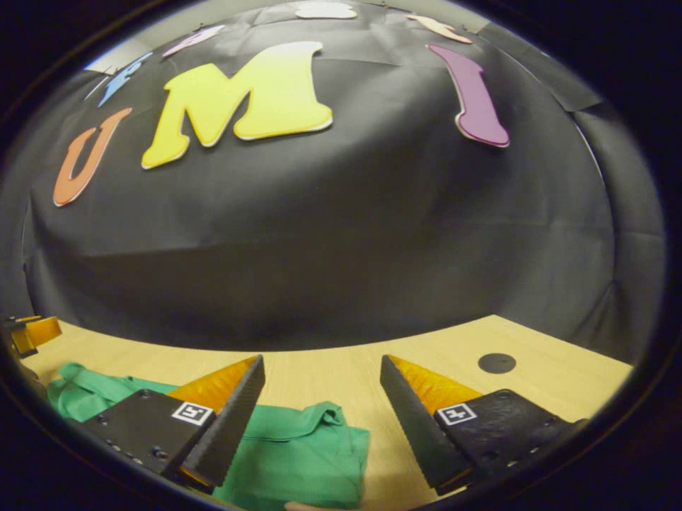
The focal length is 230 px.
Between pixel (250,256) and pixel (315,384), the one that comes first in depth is pixel (315,384).
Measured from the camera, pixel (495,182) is 325 mm away.
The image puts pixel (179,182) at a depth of 271 mm.
